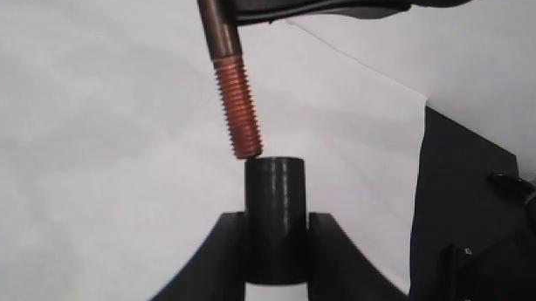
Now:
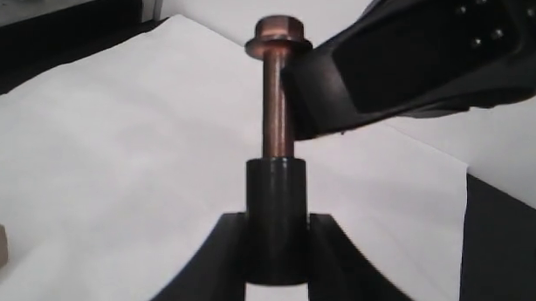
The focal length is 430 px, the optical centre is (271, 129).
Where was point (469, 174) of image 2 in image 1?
[427, 106]
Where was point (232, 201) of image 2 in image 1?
[190, 129]
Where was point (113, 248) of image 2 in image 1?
[64, 174]
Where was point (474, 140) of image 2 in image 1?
[431, 72]
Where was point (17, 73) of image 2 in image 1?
out of view
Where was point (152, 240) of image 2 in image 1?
[106, 167]
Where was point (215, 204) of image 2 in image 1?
[172, 132]
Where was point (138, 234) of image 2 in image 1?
[91, 161]
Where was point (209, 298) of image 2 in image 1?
on the gripper
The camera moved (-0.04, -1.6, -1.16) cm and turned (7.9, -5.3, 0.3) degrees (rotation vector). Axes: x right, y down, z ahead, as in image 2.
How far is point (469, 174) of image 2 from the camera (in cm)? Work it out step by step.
Match in image 1: (427, 106)
Lens distortion: small
With the camera's turn undone = (427, 106) rotated by (-7.9, 5.3, -0.3) degrees = (474, 165)
Shift in y = 165 - 174 = -9 px, too small to triangulate
Depth by eye ≈ 69.1 cm
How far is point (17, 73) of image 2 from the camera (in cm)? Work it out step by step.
Match in image 1: out of view, so can't triangulate
Depth by eye ≈ 55.9 cm
